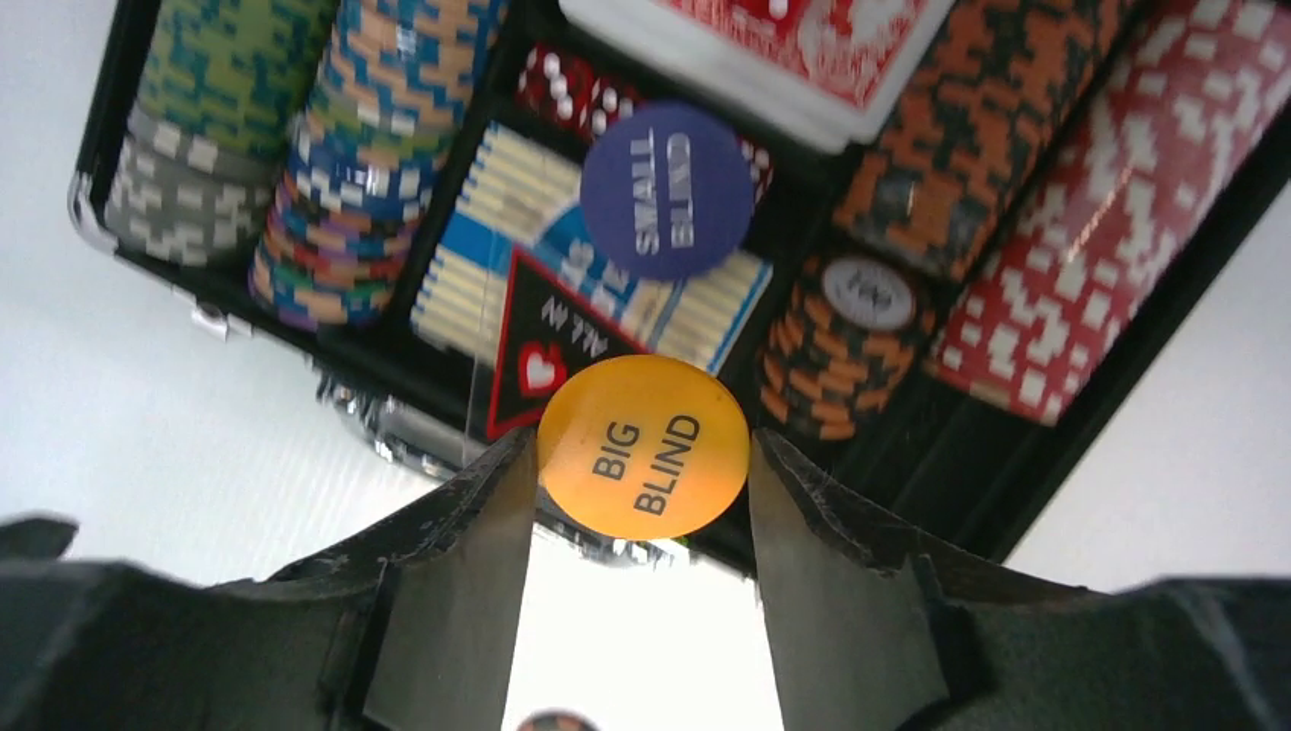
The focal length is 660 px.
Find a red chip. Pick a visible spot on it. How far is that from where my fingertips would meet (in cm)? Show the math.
Where the fingertips would meet: at (644, 440), depth ≈ 14.9 cm
Red chip: at (1189, 99), depth ≈ 15.3 cm
Forward = object depth − fingertip depth = 15.3 − 14.9 = 0.4 cm
Right of the fingertips ≈ 12.9 cm
Down from the fingertips ≈ -8.0 cm
Total distance = √(forward² + right² + down²) = √(0.4² + 12.9² + (-8.0)²) = 15.2 cm
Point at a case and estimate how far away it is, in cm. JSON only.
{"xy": [952, 460], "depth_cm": 20.5}
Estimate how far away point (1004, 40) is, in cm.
15.4
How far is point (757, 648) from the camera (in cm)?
24.8
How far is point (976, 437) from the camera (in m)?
0.202
